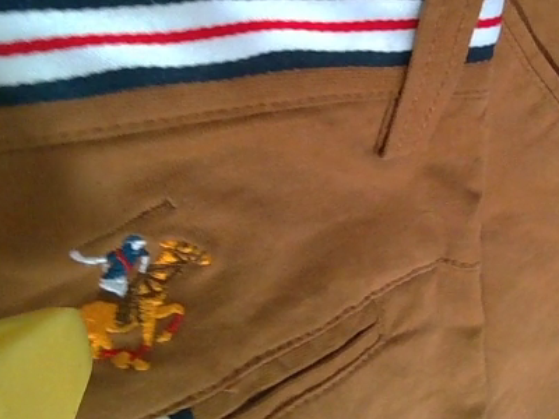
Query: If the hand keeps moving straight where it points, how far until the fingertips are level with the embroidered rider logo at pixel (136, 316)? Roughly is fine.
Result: 3 centimetres.
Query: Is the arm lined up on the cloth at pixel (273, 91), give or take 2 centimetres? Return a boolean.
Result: False
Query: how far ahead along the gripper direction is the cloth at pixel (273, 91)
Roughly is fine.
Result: Around 5 centimetres to go.
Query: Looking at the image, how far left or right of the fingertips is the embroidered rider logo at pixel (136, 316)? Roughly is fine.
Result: For the embroidered rider logo at pixel (136, 316): 5 centimetres to the left.
